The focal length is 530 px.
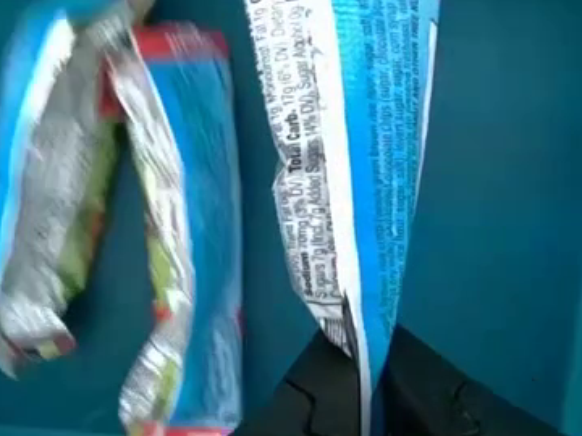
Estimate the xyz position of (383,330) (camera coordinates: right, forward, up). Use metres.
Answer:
(0.015, 0.084, -0.018)

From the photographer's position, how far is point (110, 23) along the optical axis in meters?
0.143

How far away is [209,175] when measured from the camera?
149mm

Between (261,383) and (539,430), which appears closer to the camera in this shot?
(539,430)

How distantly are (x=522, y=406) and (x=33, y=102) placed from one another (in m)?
0.184

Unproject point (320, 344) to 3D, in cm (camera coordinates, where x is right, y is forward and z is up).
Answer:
(0.5, 8.7, -2.1)

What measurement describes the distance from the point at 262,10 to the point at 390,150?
0.097 feet

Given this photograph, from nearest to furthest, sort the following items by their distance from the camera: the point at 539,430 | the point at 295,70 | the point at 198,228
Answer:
1. the point at 539,430
2. the point at 295,70
3. the point at 198,228

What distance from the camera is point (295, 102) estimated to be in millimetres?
81

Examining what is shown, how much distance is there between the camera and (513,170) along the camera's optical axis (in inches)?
6.60

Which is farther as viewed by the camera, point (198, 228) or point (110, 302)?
point (110, 302)

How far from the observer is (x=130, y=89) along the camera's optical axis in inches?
5.67

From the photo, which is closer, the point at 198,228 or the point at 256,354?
the point at 198,228

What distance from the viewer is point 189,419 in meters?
0.163

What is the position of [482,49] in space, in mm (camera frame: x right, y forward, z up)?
(60, 163, 53)

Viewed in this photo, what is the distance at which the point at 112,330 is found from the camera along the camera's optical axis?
0.186 m

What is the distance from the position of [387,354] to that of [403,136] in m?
0.036

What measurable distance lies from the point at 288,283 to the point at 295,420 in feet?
0.378

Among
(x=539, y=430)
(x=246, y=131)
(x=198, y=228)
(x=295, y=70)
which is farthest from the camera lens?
(x=246, y=131)

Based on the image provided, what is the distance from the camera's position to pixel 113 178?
0.174m

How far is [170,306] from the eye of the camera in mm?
154

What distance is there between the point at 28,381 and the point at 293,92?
0.169 meters

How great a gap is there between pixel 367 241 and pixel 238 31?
10.7 centimetres
